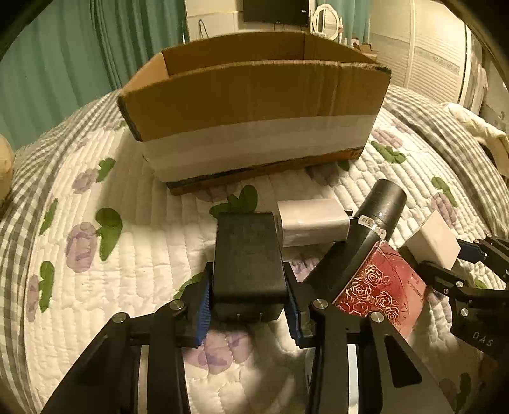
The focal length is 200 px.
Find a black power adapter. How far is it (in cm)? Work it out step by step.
Location: (248, 255)
Edges: (213, 267), (282, 267)
Apparent span = 282 − 213 = 69 px
True span ≈ 3.6 cm
Depth = focal length × true span / apparent span = 200 × 3.6 / 69 = 10.4 cm
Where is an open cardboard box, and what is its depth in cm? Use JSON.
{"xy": [254, 96], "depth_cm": 10.7}
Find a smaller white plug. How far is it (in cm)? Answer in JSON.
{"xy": [313, 221], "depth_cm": 13.3}
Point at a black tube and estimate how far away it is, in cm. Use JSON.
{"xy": [372, 236], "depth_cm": 13.2}
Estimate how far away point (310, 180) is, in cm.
18.7
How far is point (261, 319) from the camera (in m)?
0.104
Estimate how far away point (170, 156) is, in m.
0.136
